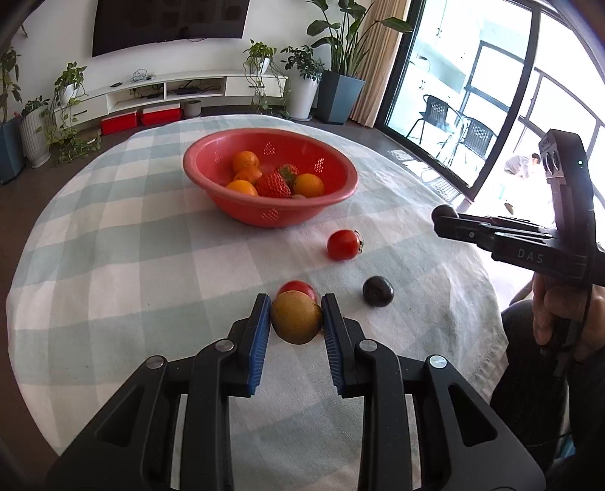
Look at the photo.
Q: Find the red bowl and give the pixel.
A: column 272, row 217
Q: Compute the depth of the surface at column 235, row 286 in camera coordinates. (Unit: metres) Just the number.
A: 0.20
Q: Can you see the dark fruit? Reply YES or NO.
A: YES
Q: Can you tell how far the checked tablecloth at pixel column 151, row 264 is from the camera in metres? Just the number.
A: 0.19
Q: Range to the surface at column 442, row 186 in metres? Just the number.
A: 1.80
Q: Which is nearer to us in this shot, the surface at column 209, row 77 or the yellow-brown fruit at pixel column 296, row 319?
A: yellow-brown fruit at pixel column 296, row 319
